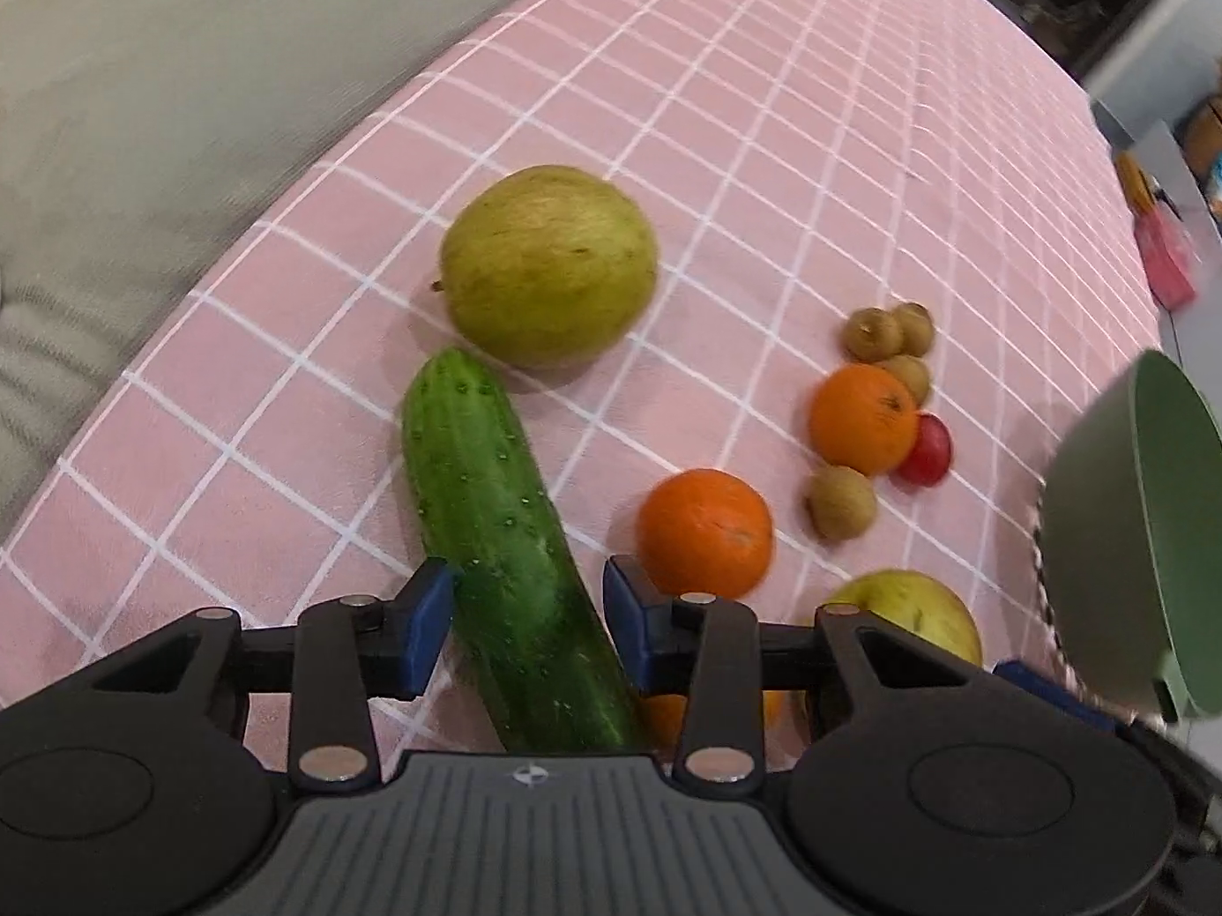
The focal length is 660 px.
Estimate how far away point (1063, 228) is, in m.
0.402
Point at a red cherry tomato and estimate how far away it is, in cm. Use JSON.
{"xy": [927, 451], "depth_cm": 23.7}
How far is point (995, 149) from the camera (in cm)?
41.5
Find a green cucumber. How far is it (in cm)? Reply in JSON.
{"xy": [500, 533], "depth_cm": 17.0}
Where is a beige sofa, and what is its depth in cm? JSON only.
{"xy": [130, 48], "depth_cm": 25.1}
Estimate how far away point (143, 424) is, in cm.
19.2
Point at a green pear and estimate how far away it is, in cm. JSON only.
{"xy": [548, 266], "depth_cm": 18.5}
